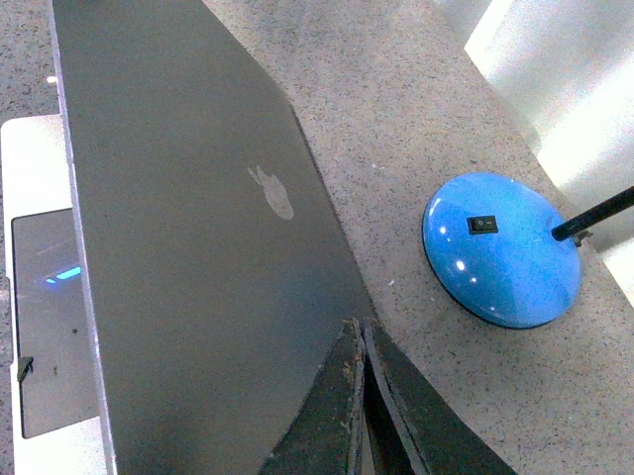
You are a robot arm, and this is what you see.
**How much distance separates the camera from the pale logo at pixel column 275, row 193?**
~22.4 cm

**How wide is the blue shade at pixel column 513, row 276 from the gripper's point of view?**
~13.7 cm

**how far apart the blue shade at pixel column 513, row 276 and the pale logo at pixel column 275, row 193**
~19.7 cm

